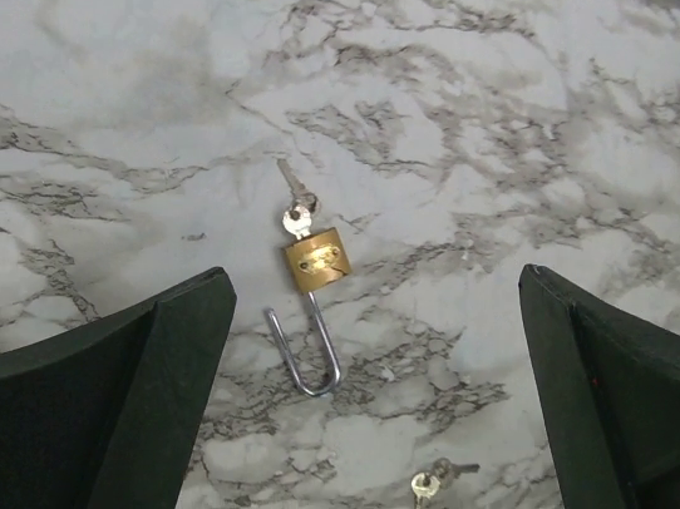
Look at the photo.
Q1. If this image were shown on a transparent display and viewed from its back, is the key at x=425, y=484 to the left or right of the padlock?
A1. Left.

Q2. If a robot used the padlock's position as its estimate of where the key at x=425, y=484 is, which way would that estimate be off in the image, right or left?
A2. Left.

